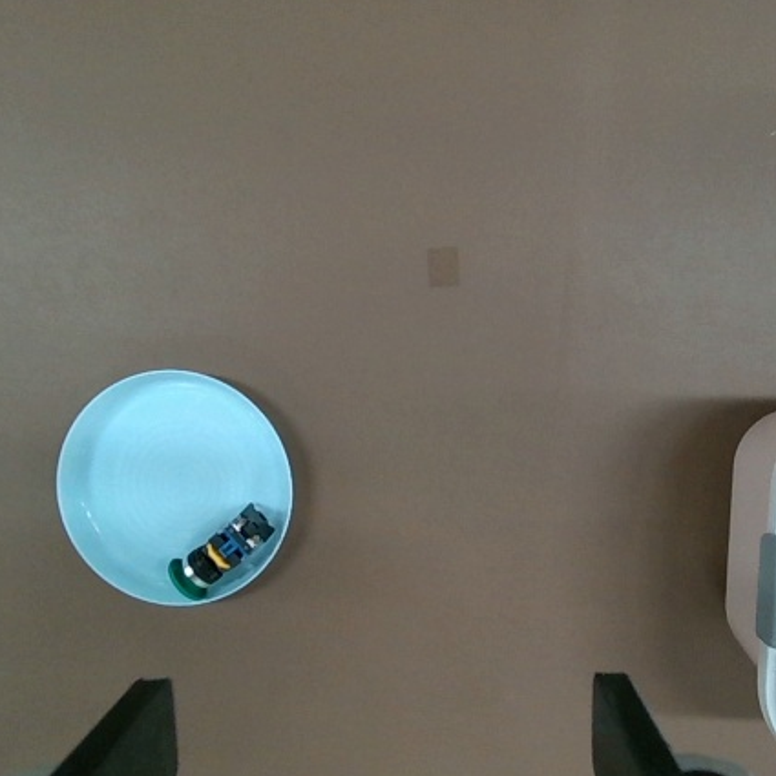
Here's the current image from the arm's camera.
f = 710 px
Question: What's the approach-axis offset to the blue plate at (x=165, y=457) from the fingertips?
Answer: about 0.399 meters

Question: Would you need to slide right to line up with the blue plate? Reply YES or NO.
Answer: NO

